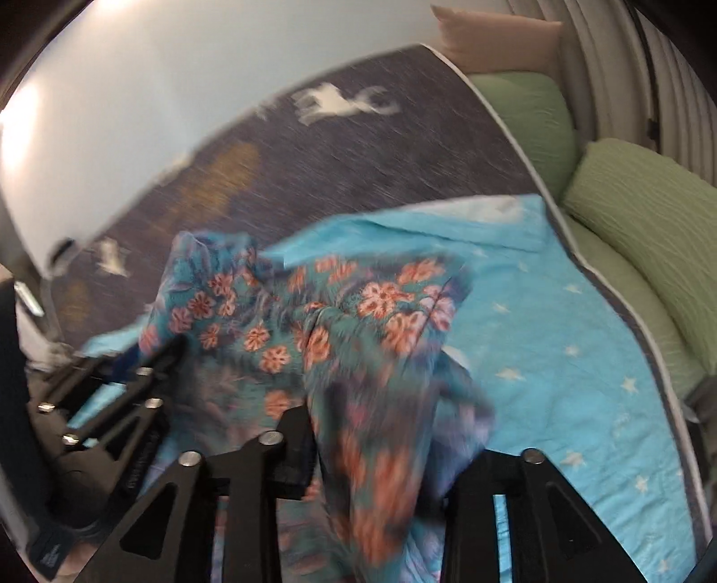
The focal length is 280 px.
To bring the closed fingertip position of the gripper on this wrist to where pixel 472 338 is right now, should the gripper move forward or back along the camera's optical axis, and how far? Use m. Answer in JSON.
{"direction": "forward", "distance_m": 0.199}

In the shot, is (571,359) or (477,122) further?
(477,122)

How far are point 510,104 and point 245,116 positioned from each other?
31.02 inches

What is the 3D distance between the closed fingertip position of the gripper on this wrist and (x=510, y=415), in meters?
0.206

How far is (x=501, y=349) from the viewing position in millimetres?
307

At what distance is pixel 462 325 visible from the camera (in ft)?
1.137

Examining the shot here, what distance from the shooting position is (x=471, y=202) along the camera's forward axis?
1.521 feet

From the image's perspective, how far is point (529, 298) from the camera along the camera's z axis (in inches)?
14.02

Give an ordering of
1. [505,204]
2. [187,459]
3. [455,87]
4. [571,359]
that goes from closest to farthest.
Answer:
[187,459] < [571,359] < [505,204] < [455,87]

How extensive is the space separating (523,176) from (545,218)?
124 mm

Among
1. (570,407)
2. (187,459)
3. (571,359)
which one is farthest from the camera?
(571,359)

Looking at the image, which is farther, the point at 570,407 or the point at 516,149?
the point at 516,149

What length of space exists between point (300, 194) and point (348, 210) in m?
0.127

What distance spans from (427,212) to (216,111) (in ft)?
2.697

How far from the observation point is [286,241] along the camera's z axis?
20.99 inches

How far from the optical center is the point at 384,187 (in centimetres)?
53.4

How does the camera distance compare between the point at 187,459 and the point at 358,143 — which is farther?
the point at 358,143

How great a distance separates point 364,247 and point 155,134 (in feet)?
3.135

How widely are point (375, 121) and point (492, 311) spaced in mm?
525

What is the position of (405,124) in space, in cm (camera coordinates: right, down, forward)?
(10.6, -44.7, 53.8)

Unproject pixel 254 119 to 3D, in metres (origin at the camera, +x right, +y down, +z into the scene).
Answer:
(-0.324, -0.590, 0.641)

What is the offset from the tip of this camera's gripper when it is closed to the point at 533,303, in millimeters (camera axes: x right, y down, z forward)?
(250, -51, 218)

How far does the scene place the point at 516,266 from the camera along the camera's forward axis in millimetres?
411

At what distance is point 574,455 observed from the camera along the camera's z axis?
0.194 meters

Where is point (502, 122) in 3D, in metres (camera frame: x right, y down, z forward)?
(0.366, -0.495, 0.516)

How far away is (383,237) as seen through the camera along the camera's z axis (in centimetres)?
48.1

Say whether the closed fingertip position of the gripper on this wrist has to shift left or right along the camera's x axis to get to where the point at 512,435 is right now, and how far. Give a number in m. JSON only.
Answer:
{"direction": "right", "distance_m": 0.152}
